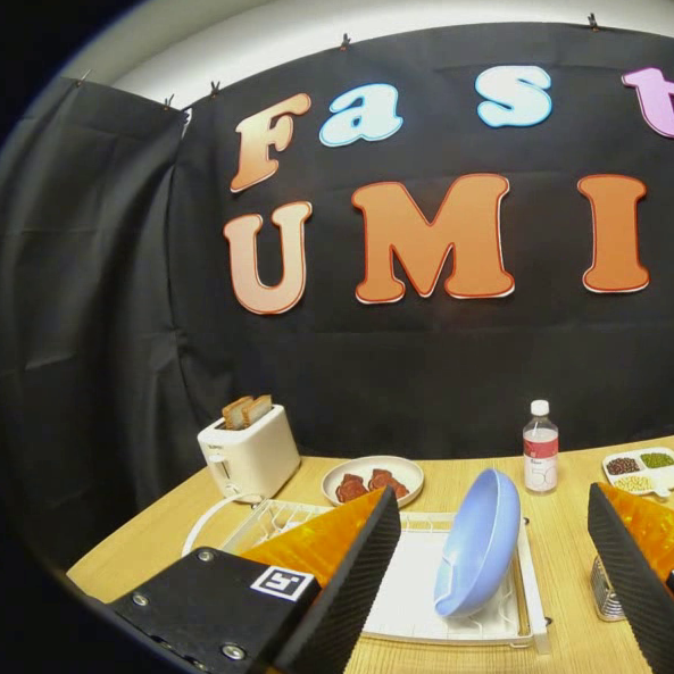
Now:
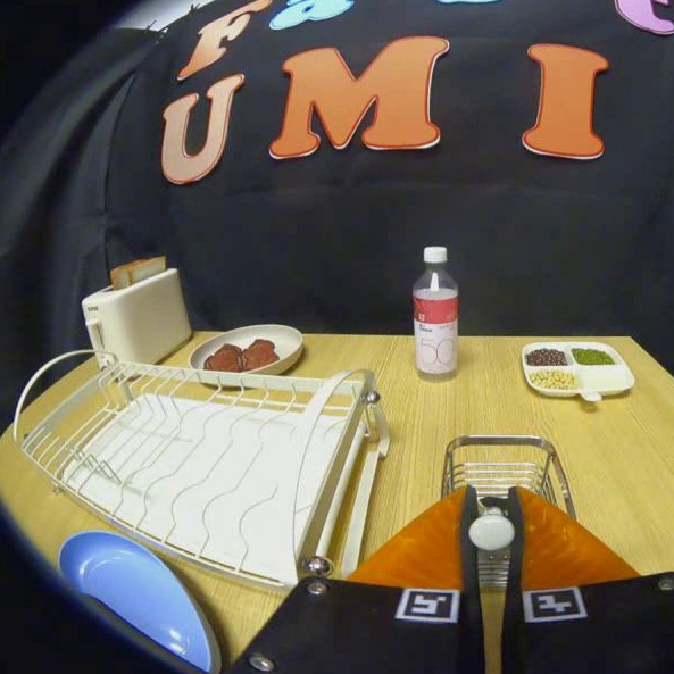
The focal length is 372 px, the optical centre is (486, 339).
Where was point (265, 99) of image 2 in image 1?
[339, 235]
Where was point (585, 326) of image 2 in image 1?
[643, 430]
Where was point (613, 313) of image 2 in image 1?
[664, 416]
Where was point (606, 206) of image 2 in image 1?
[654, 330]
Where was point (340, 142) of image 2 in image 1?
[425, 290]
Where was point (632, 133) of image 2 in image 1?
[670, 257]
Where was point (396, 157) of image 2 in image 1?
[477, 304]
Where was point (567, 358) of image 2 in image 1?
[639, 464]
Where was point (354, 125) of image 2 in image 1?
[435, 274]
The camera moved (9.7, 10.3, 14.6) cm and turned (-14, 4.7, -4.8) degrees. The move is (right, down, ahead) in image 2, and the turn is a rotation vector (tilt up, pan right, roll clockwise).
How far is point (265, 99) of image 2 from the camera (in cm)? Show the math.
Match in image 1: (339, 235)
Lens distortion: too large to triangulate
Depth by eye ≈ 50.5 cm
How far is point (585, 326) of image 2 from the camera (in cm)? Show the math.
Match in image 1: (643, 430)
Lens distortion: too large to triangulate
Depth by eye ≈ 73.5 cm
